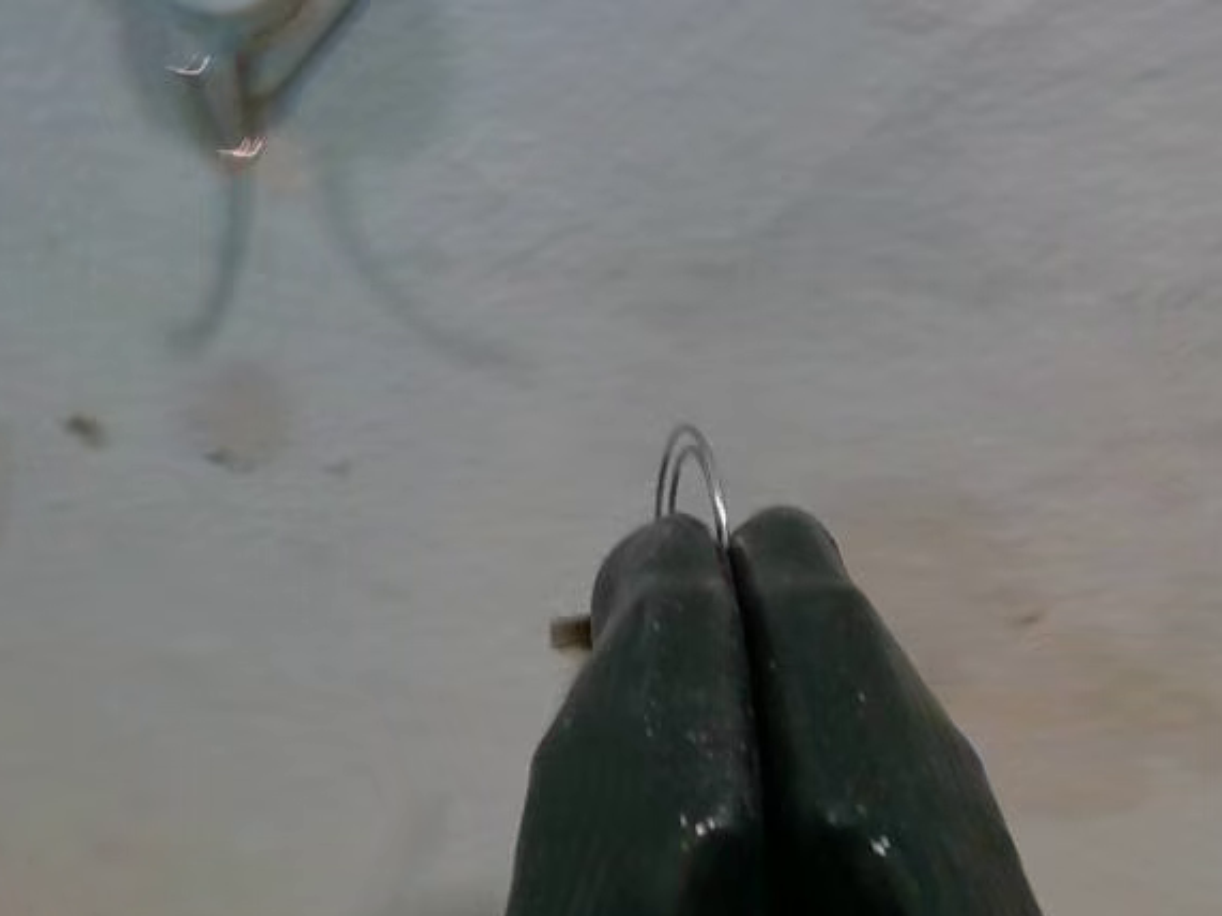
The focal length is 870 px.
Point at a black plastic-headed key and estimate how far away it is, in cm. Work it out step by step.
Pixel: (666, 694)
Opposite edges: (533, 760), (758, 820)
Size in the image = √((758 - 533)² + (820 - 760)²) = 233 px
Physical size ≈ 1.7 cm
Distance = focal length × physical size / size in the image = 870 × 1.7 / 233 = 6.3 cm
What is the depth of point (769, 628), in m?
0.072
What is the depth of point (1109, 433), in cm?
16.1
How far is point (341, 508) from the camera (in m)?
0.195
